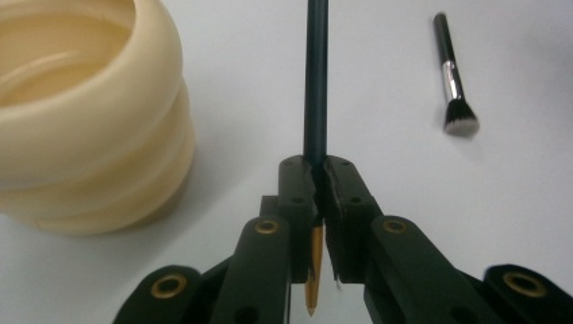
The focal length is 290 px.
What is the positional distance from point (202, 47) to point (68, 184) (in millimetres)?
161

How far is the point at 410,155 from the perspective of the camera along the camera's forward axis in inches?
8.83

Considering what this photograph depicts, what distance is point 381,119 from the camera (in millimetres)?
235

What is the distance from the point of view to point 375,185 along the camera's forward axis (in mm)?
206

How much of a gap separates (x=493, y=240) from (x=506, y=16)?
29.0cm

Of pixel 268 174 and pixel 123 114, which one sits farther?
pixel 268 174

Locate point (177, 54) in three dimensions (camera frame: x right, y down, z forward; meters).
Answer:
(-0.043, -0.043, 0.116)

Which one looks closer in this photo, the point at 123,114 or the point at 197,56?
the point at 123,114

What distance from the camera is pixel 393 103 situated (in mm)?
246

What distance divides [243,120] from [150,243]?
3.91 inches

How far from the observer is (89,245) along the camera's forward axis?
0.155 meters

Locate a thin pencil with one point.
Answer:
[315,81]

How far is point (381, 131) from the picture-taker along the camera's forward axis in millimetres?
229

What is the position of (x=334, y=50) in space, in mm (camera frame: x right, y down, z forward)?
(42, -100, 261)

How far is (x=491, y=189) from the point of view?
22.5cm

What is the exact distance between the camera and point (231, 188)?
18.5 centimetres

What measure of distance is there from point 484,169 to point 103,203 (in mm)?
260

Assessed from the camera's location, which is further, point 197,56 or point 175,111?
point 197,56
